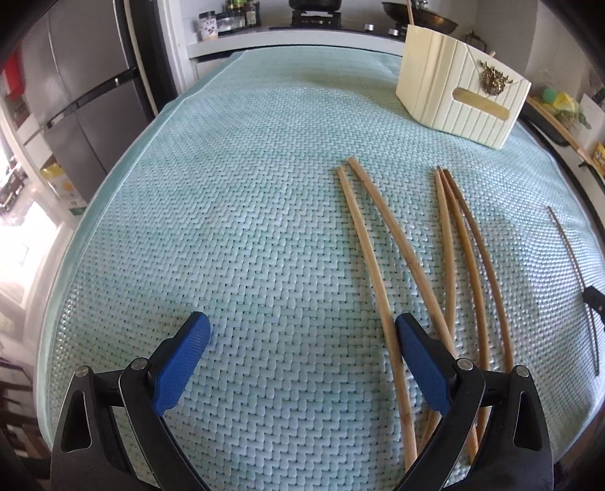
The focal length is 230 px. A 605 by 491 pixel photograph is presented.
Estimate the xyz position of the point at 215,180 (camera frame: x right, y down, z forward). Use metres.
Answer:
(-0.068, -0.055, 0.172)

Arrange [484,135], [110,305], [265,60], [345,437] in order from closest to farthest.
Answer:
[345,437] < [110,305] < [484,135] < [265,60]

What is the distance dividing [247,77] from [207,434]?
0.460 metres

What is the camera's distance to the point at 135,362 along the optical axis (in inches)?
2.54

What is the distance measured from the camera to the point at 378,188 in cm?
16.5

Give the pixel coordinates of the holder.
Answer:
[461, 102]

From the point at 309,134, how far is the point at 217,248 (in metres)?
0.142

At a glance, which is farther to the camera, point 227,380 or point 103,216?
point 103,216

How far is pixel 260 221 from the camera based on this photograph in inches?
5.92

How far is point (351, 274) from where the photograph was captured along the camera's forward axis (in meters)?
0.129

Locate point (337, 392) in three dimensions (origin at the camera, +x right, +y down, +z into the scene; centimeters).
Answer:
(1.7, 6.8, 9.6)

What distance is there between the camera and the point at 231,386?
0.317 feet

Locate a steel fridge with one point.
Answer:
[75, 94]

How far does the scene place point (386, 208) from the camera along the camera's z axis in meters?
0.145

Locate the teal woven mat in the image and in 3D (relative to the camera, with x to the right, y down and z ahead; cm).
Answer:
(227, 226), at (-4.8, -1.5, 14.7)

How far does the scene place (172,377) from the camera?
0.069 metres

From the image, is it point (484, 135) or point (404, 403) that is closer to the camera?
point (404, 403)

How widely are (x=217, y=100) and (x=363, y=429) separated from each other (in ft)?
1.237

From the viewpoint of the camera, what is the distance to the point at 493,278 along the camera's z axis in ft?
0.390

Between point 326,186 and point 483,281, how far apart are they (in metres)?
0.133
